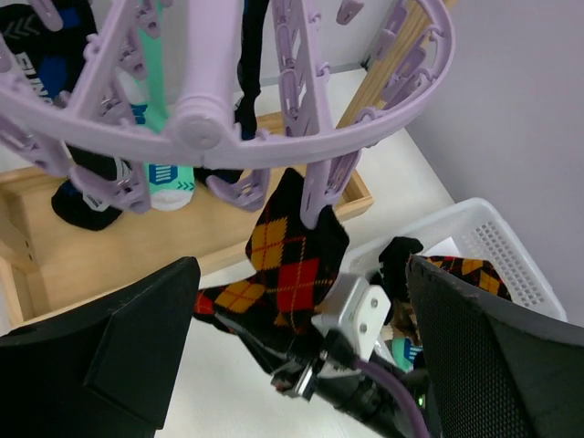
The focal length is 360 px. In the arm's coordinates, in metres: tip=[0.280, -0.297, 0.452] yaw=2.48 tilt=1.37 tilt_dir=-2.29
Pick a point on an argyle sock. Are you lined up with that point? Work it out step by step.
Argyle sock: at (295, 259)
Going straight down, the gripper lands at: (220, 366)
Error right in the picture ≈ 0.020 m
Error up in the picture ≈ 0.037 m
Picture right, in the arm's axes = (cos(yaw), sin(yaw)) = (cos(2.48), sin(2.48)) = (-0.789, 0.614)
Picture up, in the arm's axes = (-sin(yaw), cos(yaw)) = (-0.614, -0.789)
Move = error right × picture right + error up × picture up = 0.020 × (-0.789, 0.614) + 0.037 × (-0.614, -0.789) = (-0.038, -0.017) m
Target = tip + move = (0.280, -0.297) + (-0.038, -0.017) = (0.242, -0.314) m
Distance to move = √((-0.038)² + (-0.017)²) = 0.042 m
Lined up (within 0.02 m)? 0.042 ≥ 0.02, so no
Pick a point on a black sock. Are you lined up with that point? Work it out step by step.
Black sock: at (250, 81)
Going straight down, the gripper lands at: (220, 366)
Error right in the picture ≈ -0.012 m (as if seen from straight overhead; perspective puts the point's pixel right of the landing spot)
Error up in the picture ≈ 0.372 m
Picture right, in the arm's axes = (cos(yaw), sin(yaw)) = (cos(2.48), sin(2.48)) = (-0.789, 0.614)
Picture up, in the arm's axes = (-sin(yaw), cos(yaw)) = (-0.614, -0.789)
Move = error right × picture right + error up × picture up = -0.012 × (-0.789, 0.614) + 0.372 × (-0.614, -0.789) = (-0.219, -0.301) m
Target = tip + move = (0.280, -0.297) + (-0.219, -0.301) = (0.061, -0.598) m
Distance to move = √((-0.219)² + (-0.301)²) = 0.372 m
Lined up (within 0.02 m)? 0.372 ≥ 0.02, so no
